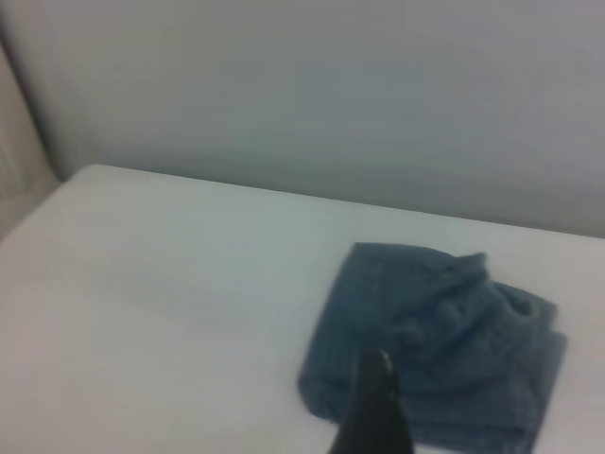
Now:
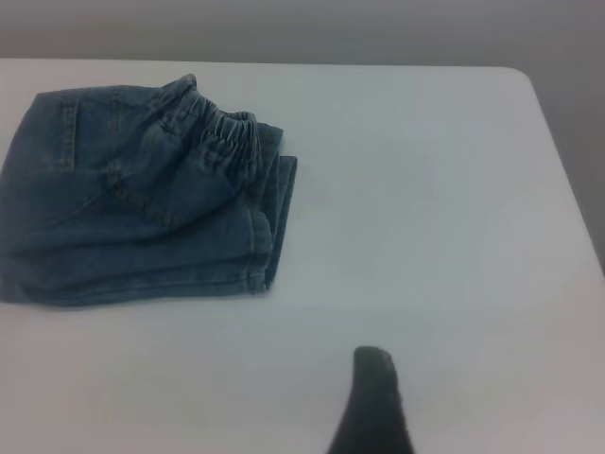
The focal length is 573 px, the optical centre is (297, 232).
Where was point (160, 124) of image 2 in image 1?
[455, 302]
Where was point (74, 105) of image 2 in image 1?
[383, 260]
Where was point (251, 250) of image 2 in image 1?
[516, 425]
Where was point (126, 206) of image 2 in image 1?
[415, 361]
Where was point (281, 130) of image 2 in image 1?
[555, 307]
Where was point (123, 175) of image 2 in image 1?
[418, 337]
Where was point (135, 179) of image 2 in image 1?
[427, 342]
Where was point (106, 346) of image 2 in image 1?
out of view
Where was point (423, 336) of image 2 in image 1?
out of view
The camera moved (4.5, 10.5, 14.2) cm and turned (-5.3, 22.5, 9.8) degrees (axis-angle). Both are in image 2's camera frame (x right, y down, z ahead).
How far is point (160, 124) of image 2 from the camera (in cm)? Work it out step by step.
Same point in image 1: (455, 302)
Lens distortion: small
Without the rotation = (455, 302) rotated by (5.3, -22.5, -9.8) degrees = (231, 239)
Disparity in y = 239 - 124 = 115 px
Pixels from centre = 239 - 232 = 7 px
Depth = (focal length · move down - pixels from centre · move ahead) / disparity = (573 · 10.5 - 7 · 14.2) / 115 = (6016.5 - 99.4) / 115 = 5917.1 / 115 = 51.5 cm
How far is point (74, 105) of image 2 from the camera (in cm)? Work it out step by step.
Same point in image 1: (383, 260)
Lens distortion: small
Without the rotation = (383, 260) rotated by (5.3, -22.5, -9.8) degrees = (154, 211)
Disparity in y = 211 - 105 = 106 px
Pixels from centre = 211 - 232 = -21 px
Depth = (focal length · move down - pixels from centre · move ahead) / disparity = (573 · 10.5 - (-21) · 14.2) / 106 = (6016.5 - (-298.2)) / 106 = 6314.7 / 106 = 59.6 cm
